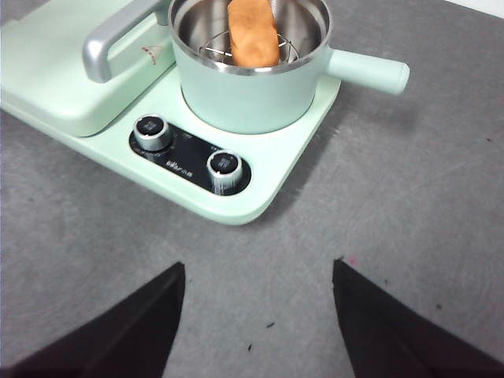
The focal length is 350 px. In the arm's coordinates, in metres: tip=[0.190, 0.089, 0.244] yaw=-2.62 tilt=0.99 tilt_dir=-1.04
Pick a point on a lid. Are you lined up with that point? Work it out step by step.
Lid: at (48, 87)
Going straight down, the gripper lands at: (259, 376)
Gap right in the picture ≈ -0.209 m
Gap up in the picture ≈ 0.238 m
Picture right, in the arm's axes = (cos(yaw), sin(yaw)) = (cos(-2.62), sin(-2.62)) = (-0.867, -0.498)
Picture up, in the arm's axes = (-sin(yaw), cos(yaw)) = (0.498, -0.867)
Move = gap right * picture right + gap up * picture up = -0.209 * (-0.867, -0.498) + 0.238 * (0.498, -0.867) = (0.300, -0.102) m
New position = tip + move = (0.190, 0.089) + (0.300, -0.102) = (0.490, -0.013) m
Distance to move = sqrt(0.300^2 + (-0.102)^2) = 0.317 m
Lined up (within 0.02 m)? 0.317 >= 0.02, so no
